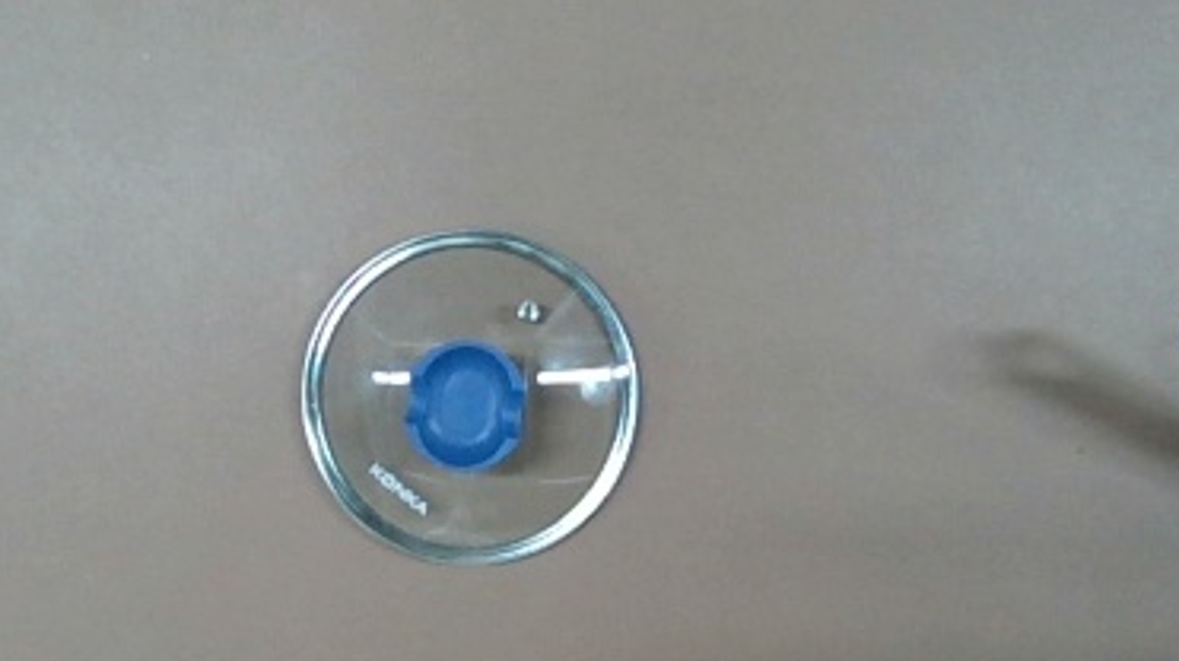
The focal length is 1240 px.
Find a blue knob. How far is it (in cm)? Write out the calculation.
Location: (465, 421)
Opposite edges: (467, 344), (467, 468)
Apparent size = 468 - 344 = 124 px
Real size ≈ 5.9 cm
Depth = focal length · real size / apparent size = 1240 · 5.9 / 124 = 59.0 cm
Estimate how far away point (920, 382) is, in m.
0.64
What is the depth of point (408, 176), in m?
0.62
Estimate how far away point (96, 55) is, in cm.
61.8
